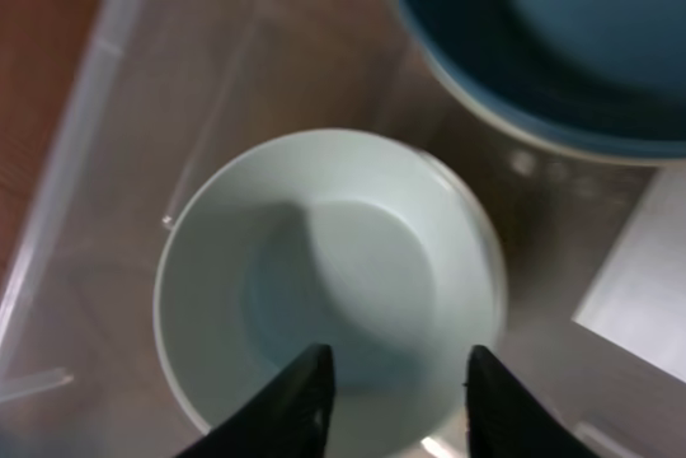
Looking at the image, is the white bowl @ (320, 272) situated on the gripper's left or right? left
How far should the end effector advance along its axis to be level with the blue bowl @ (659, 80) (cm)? 8.3
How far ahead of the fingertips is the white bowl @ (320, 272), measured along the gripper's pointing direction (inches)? 3.1
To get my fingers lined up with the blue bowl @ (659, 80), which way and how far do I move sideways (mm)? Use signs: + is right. 94
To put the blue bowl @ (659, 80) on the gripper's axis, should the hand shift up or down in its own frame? up
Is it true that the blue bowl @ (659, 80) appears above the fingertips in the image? yes
